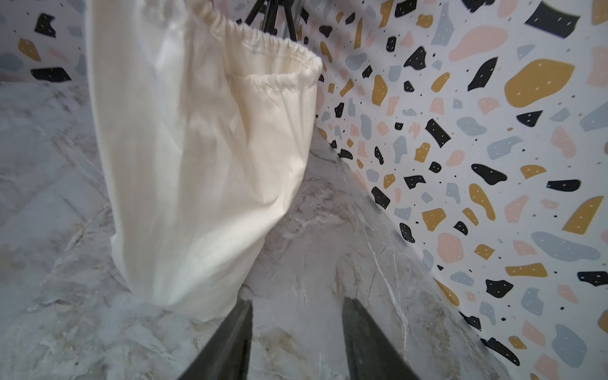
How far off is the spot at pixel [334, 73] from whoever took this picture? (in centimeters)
57.9 centimeters.
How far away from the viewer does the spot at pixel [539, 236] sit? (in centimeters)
33.0 centimeters.
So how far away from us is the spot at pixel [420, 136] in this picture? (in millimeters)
441 millimeters.
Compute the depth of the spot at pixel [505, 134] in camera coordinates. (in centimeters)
33.9 centimeters.
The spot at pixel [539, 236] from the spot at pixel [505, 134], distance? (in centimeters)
15.6 centimeters.
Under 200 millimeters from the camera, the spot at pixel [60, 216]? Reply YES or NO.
NO.
